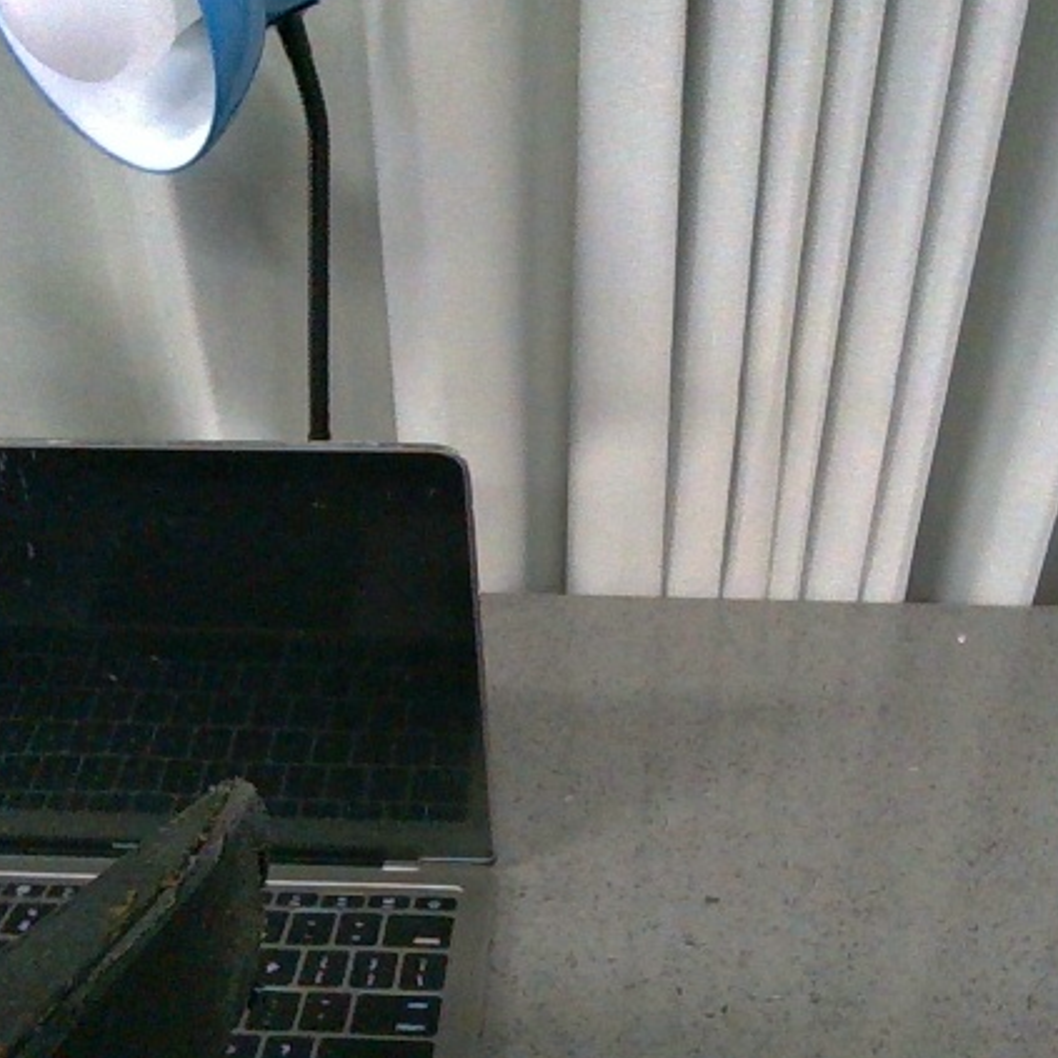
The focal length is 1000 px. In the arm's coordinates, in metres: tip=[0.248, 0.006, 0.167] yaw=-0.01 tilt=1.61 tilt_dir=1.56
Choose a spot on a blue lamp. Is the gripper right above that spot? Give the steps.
Blue lamp: pixel (146, 63)
Where the gripper would land: below the image
Gap right in the image ≈ -0.159 m
Gap up in the image ≈ 0.320 m
Image right, in the arm's axes = (cos(yaw), sin(yaw)) = (cos(-0.01), sin(-0.01)) = (1.000, -0.010)
Image up, in the arm's axes = (-sin(yaw), cos(yaw)) = (0.010, 1.000)
Move = gap right × image right + gap up × image up = -0.159 × (1.000, -0.010) + 0.320 × (0.010, 1.000) = (-0.156, 0.322) m
New position = tip + move = (0.248, 0.006) + (-0.156, 0.322) = (0.092, 0.328) m
Length of the move = √((-0.156)² + 0.322²) = 0.358 m
Lined up (within 0.02 m)? 0.358 ≥ 0.02, so no
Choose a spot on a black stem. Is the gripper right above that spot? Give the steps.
Black stem: pixel (313, 251)
Where the gripper would land: below the image
Gap right in the image ≈ -0.127 m
Gap up in the image ≈ 0.398 m
Image right, in the arm's axes = (cos(yaw), sin(yaw)) = (cos(-0.01), sin(-0.01)) = (1.000, -0.010)
Image up, in the arm's axes = (-sin(yaw), cos(yaw)) = (0.010, 1.000)
Move = gap right × image right + gap up × image up = -0.127 × (1.000, -0.010) + 0.398 × (0.010, 1.000) = (-0.123, 0.399) m
New position = tip + move = (0.248, 0.006) + (-0.123, 0.399) = (0.125, 0.405) m
Length of the move = √((-0.123)² + 0.399²) = 0.418 m
Lined up (within 0.02 m)? 0.418 ≥ 0.02, so no
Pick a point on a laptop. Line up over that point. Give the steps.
Laptop: pixel (121, 699)
Where the gripper would land: below the image
Gap right in the image ≈ -0.180 m
Gap up in the image ≈ 0.234 m
Image right, in the arm's axes = (cos(yaw), sin(yaw)) = (cos(-0.01), sin(-0.01)) = (1.000, -0.010)
Image up, in the arm's axes = (-sin(yaw), cos(yaw)) = (0.010, 1.000)
Move = gap right × image right + gap up × image up = -0.180 × (1.000, -0.010) + 0.234 × (0.010, 1.000) = (-0.178, 0.236) m
New position = tip + move = (0.248, 0.006) + (-0.178, 0.236) = (0.070, 0.242) m
Length of the move = √((-0.178)² + 0.236²) = 0.296 m
Lined up before the move (within 0.02 m)? 0.296 ≥ 0.02, so no
